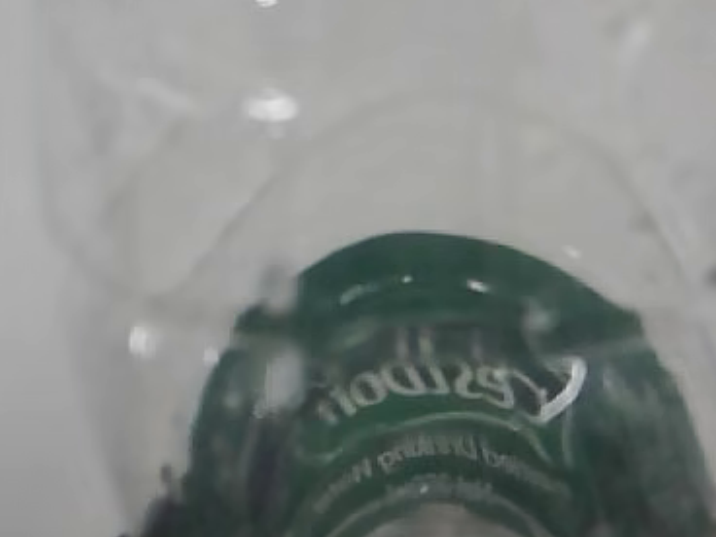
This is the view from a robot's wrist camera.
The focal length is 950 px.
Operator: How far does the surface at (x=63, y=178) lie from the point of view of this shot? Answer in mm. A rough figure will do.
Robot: 281
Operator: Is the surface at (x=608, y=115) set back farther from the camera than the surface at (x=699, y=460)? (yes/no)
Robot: Yes
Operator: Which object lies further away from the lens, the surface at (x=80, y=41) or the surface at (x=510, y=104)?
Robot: surface at (x=80, y=41)
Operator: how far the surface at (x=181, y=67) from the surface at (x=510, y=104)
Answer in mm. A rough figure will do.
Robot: 113
